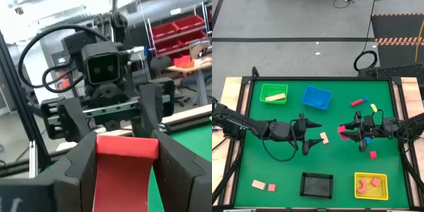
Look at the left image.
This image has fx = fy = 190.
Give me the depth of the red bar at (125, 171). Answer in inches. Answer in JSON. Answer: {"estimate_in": 3.7}
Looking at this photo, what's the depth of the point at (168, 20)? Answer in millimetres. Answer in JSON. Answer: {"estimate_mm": 4179}
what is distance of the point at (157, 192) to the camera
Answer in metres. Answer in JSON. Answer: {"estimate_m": 0.403}
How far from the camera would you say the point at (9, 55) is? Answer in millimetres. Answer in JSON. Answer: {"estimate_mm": 598}
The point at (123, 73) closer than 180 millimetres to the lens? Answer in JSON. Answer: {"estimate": false}
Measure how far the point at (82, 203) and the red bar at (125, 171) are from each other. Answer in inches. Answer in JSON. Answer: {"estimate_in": 1.3}
